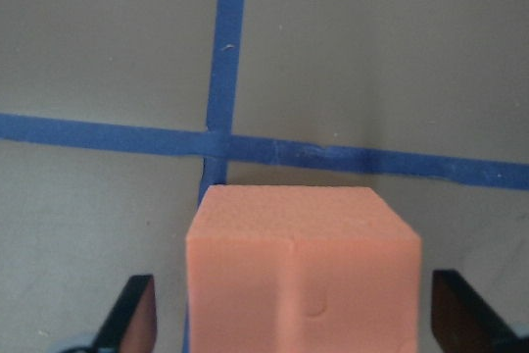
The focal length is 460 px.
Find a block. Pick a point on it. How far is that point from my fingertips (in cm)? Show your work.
Where the fingertips would meet: at (290, 283), depth ≈ 16.0 cm
Block: at (299, 269), depth ≈ 11.0 cm
Ahead = object depth - fingertip depth = 11.0 - 16.0 = -5.0 cm
Right of the fingertips ≈ -0.2 cm
Down from the fingertips ≈ -2.1 cm
Distance = √(ahead² + right² + down²) = √((-5.0)² + (-0.2)² + (-2.1)²) = 5.4 cm
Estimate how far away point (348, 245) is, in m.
0.111
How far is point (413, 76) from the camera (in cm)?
16.8
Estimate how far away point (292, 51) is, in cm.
16.9
